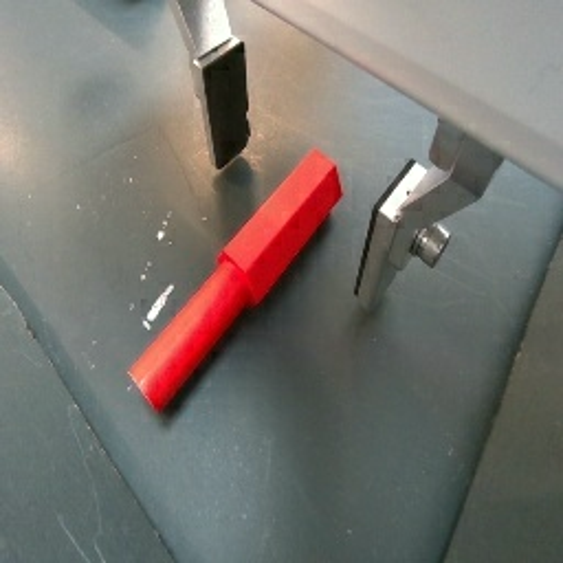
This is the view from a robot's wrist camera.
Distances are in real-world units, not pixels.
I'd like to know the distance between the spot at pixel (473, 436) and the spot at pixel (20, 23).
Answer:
Looks like 31.6 centimeters.
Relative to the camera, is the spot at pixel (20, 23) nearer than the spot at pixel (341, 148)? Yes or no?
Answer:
no
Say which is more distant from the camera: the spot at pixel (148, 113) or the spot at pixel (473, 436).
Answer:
Looks like the spot at pixel (148, 113).
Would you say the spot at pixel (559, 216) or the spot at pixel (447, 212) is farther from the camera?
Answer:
The spot at pixel (559, 216) is the farther one.
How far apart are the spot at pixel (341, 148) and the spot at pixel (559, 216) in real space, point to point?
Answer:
Best guess: 10.3 centimeters.
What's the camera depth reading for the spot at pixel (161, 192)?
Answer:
I'd estimate 16.6 centimeters.
